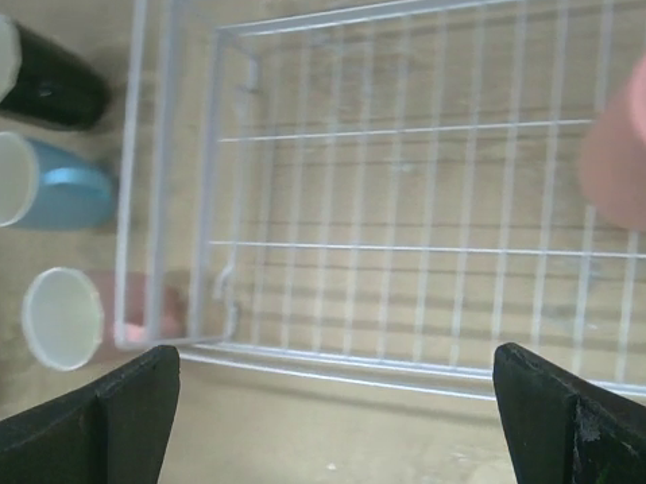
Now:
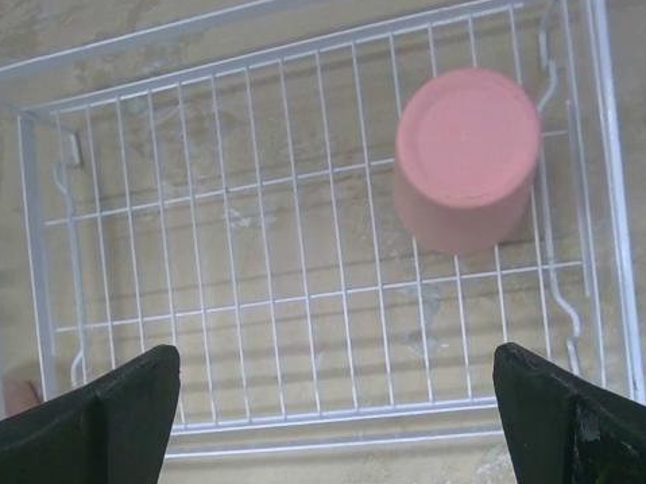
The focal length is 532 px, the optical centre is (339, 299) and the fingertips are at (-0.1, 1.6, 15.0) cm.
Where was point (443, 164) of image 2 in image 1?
out of view
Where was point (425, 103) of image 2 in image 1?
out of view
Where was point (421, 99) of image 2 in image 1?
out of view
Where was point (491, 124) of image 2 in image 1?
out of view
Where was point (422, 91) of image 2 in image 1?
out of view
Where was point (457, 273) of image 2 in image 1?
[632, 250]
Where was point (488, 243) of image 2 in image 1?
out of view
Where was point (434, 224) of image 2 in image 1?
[640, 186]
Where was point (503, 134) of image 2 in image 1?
out of view
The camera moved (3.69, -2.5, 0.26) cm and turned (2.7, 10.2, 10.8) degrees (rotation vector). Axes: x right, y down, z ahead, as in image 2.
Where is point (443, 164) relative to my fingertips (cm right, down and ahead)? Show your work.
Same point in image 1: out of view, so can't triangulate
Depth ≈ 22.5 cm
Right of the camera = (x - centre x) * depth / focal length = (443 - 339) * 22.5 / 532 = 4.4 cm
Down from the camera = (y - centre y) * depth / focal length = (164 - 299) * 22.5 / 532 = -5.7 cm
From the fingertips = (right, down, depth) - fingertips = (4.4, -5.7, 22.5) - (-0.1, 1.6, 15.0) = (4.5, -7.3, 7.5) cm
Would closing now pinch that exact spot? no
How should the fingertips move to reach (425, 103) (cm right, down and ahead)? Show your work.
Same point in image 1: out of view, so can't triangulate
Depth ≈ 22.6 cm
Right of the camera = (x - centre x) * depth / focal length = (425 - 339) * 22.6 / 532 = 3.7 cm
Down from the camera = (y - centre y) * depth / focal length = (103 - 299) * 22.6 / 532 = -8.3 cm
From the fingertips = (right, down, depth) - fingertips = (3.7, -8.3, 22.6) - (-0.1, 1.6, 15.0) = (3.8, -9.9, 7.6) cm
Would closing now pinch that exact spot? no
